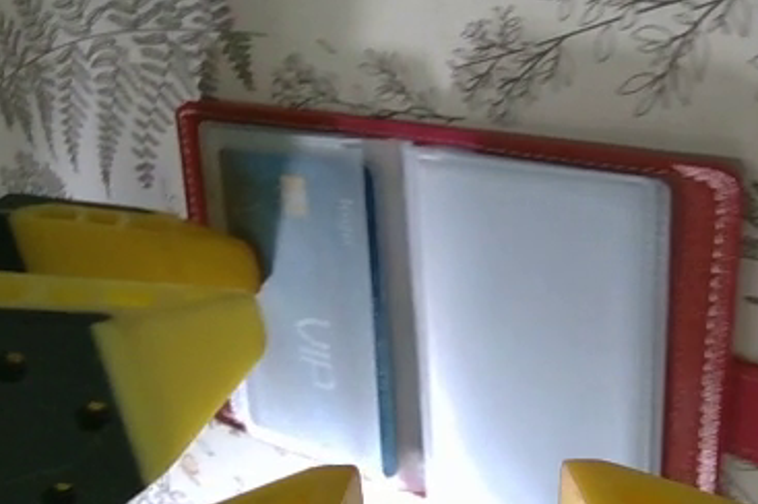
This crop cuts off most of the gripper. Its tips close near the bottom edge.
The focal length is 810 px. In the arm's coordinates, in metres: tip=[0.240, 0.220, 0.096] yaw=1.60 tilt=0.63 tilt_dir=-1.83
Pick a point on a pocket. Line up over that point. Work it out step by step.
Pocket: at (529, 319)
Going straight down, the gripper lands at: (692, 284)
Offset right in the image ~ -0.034 m
Offset up in the image ~ -0.015 m
Image right, in the arm's axes = (cos(yaw), sin(yaw)) = (cos(1.60), sin(1.60)) = (-0.029, 1.000)
Image up, in the arm's axes = (-sin(yaw), cos(yaw)) = (-1.000, -0.029)
Move = offset right * image right + offset up * image up = -0.034 * (-0.029, 1.000) + (-0.015) * (-1.000, -0.029) = (0.016, -0.034) m
Goal = tip + move = (0.240, 0.220) + (0.016, -0.034) = (0.256, 0.186) m
Distance to move = sqrt(0.016**2 + (-0.034)**2) = 0.038 m
Lined up already (within 0.02 m)? 0.038 >= 0.02, so no
